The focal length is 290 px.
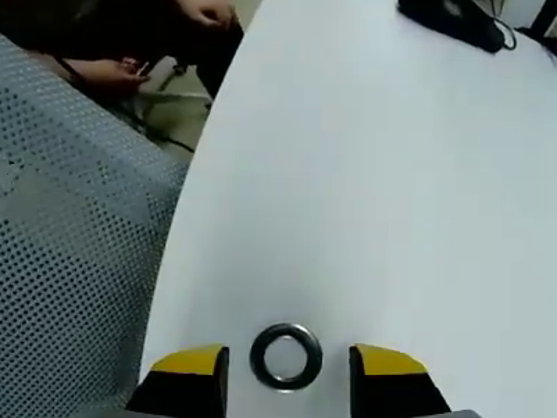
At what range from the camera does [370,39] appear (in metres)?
0.21

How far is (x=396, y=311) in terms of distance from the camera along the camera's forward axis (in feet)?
0.47

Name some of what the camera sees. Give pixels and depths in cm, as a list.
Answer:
- black mouse (453, 13): 19.8 cm
- white table (436, 192): 16.4 cm
- dark metal washer (288, 357): 13.9 cm

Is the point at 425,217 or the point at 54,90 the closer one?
the point at 54,90

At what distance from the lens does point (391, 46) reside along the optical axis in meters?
0.21

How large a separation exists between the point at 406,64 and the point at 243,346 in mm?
233

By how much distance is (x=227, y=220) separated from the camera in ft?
0.55

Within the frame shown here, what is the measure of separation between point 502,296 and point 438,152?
0.10m

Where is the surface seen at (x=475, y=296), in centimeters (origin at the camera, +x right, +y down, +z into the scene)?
(11.7, 5.1, 14.0)

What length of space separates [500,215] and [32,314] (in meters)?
0.29

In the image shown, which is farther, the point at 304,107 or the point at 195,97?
the point at 195,97

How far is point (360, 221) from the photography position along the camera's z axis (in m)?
0.16

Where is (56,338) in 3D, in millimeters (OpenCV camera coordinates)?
(-126, 72, 119)

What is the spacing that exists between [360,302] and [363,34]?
0.22 metres

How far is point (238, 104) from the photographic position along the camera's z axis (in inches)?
7.71

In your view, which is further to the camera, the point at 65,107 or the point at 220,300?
the point at 220,300

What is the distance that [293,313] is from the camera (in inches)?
5.79

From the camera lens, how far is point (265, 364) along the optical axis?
138 mm
